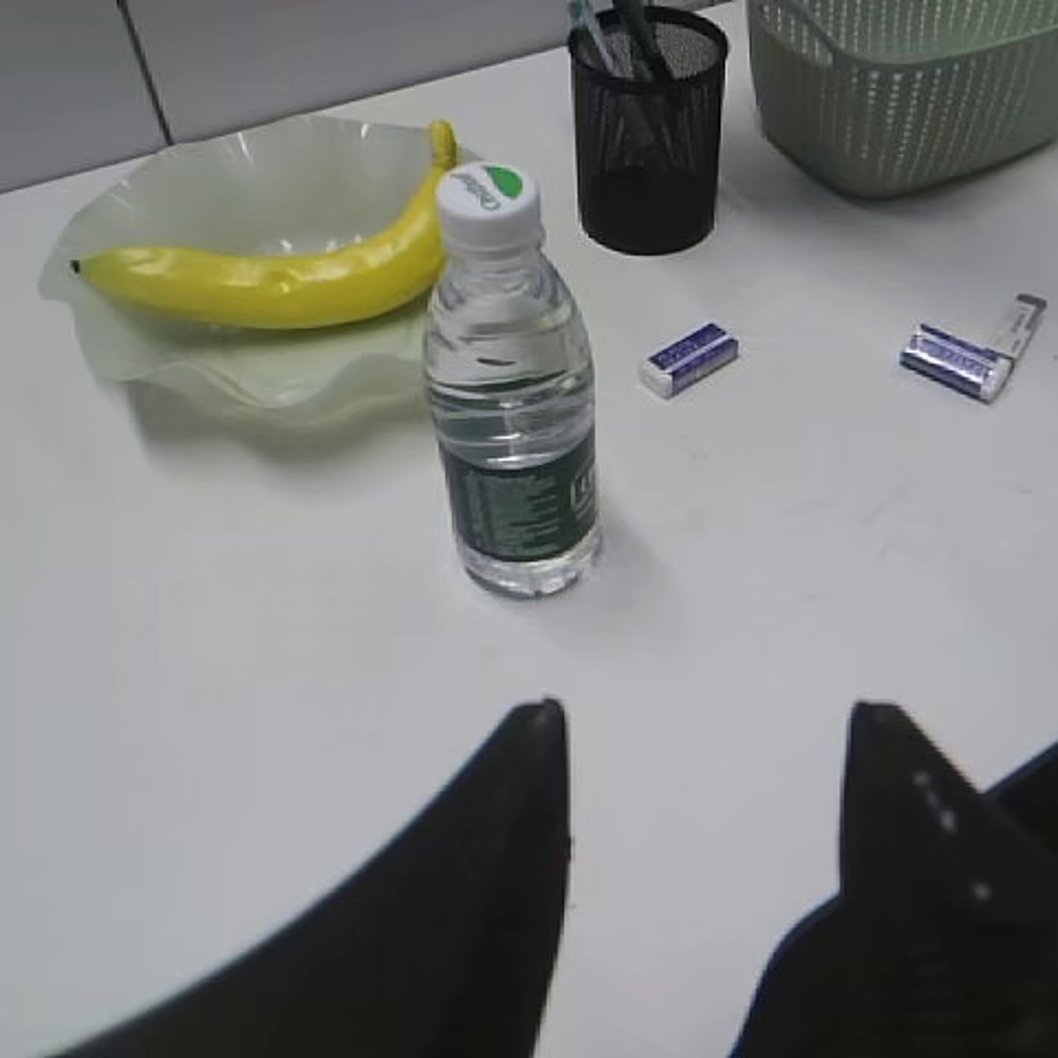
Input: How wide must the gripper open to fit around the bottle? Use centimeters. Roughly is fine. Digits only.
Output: 6
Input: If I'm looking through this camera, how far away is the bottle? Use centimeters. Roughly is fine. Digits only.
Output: 37
